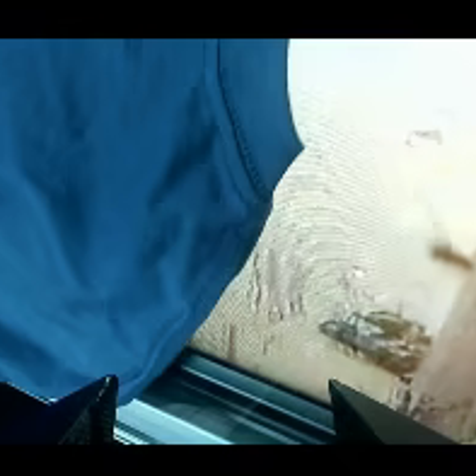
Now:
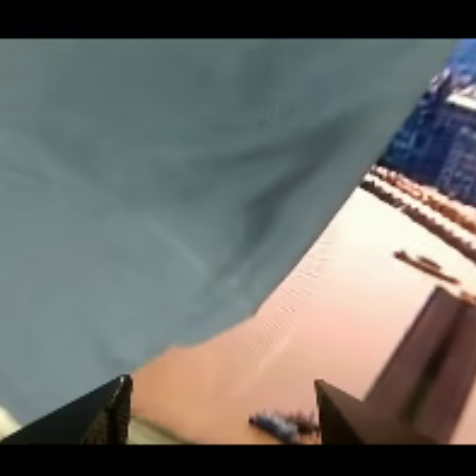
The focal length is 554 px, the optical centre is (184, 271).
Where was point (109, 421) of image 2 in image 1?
on the gripper
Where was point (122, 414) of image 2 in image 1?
on the gripper
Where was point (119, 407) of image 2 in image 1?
on the gripper
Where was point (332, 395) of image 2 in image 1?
on the gripper
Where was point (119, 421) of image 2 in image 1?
on the gripper
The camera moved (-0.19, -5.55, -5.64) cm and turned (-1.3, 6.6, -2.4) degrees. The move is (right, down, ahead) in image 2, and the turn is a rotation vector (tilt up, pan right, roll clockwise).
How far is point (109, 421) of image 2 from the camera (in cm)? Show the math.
Match in image 1: it moves with the camera, so can't triangulate
Estimated depth ≈ 16.8 cm
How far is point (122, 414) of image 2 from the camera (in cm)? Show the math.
Match in image 1: it moves with the camera, so can't triangulate
Estimated depth ≈ 18.3 cm
